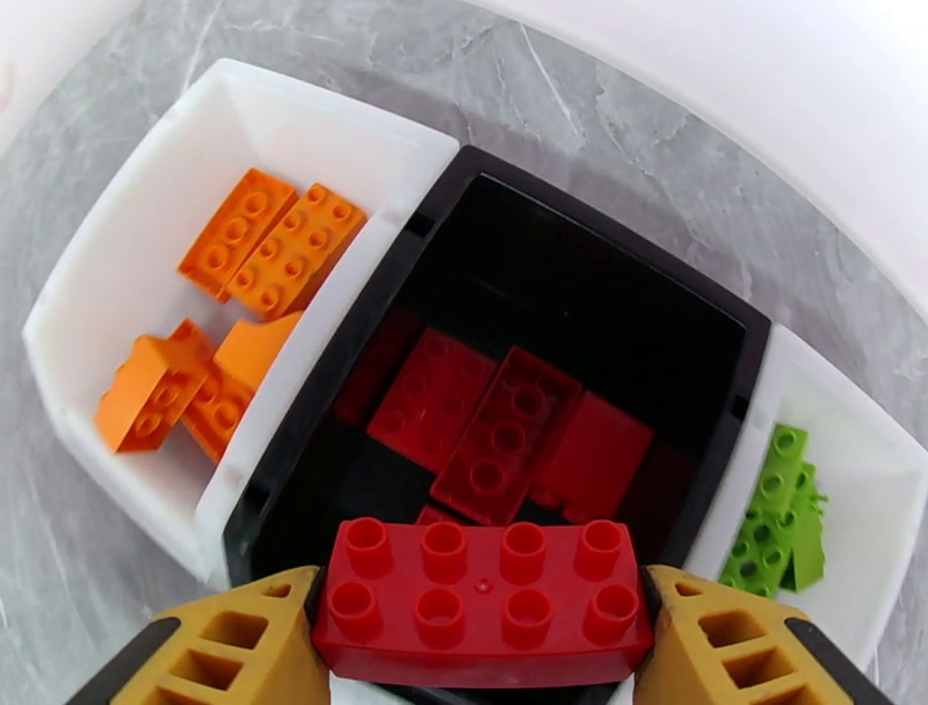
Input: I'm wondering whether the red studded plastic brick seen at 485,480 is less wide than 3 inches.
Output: yes
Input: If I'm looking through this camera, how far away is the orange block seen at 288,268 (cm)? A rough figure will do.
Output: Looking through the camera, the orange block seen at 288,268 is about 19 centimetres away.
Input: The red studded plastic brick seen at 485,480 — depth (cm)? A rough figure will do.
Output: The camera is separated from the red studded plastic brick seen at 485,480 by 18 centimetres.
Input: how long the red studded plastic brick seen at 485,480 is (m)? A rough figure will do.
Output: Lengthwise, the red studded plastic brick seen at 485,480 comes in at around 0.06 metres.
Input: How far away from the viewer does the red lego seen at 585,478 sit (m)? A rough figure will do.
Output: The red lego seen at 585,478 is at a depth of 0.17 metres.
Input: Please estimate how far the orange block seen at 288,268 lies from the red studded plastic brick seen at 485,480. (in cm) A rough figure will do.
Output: In the real scene, the orange block seen at 288,268 and the red studded plastic brick seen at 485,480 are separated by 12 centimetres, point to point.
